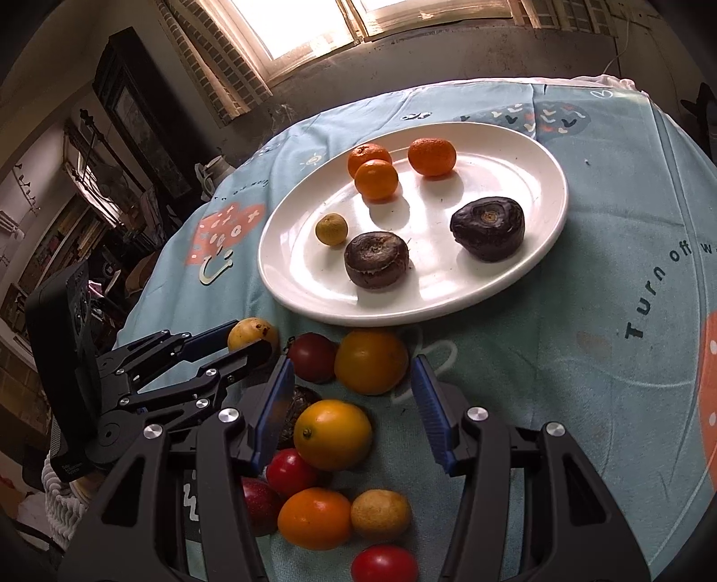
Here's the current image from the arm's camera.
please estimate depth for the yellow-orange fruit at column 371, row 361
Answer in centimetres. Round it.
14 centimetres.
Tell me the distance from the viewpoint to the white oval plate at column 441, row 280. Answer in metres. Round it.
0.17 metres.
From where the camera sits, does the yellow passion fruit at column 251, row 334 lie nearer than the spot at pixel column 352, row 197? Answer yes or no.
Yes.
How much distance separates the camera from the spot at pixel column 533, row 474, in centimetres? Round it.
6 centimetres.
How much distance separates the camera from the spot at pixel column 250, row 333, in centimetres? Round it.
19 centimetres.
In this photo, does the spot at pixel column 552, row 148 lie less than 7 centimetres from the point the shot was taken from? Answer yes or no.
No.
